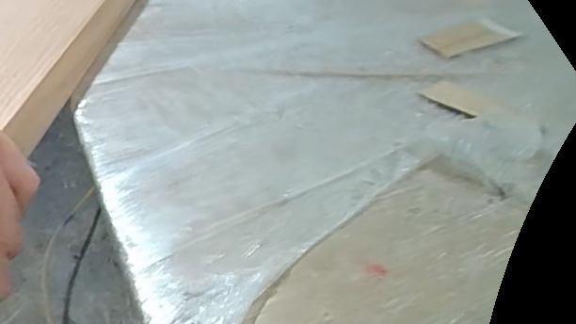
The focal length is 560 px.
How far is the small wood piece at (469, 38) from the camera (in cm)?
40.8
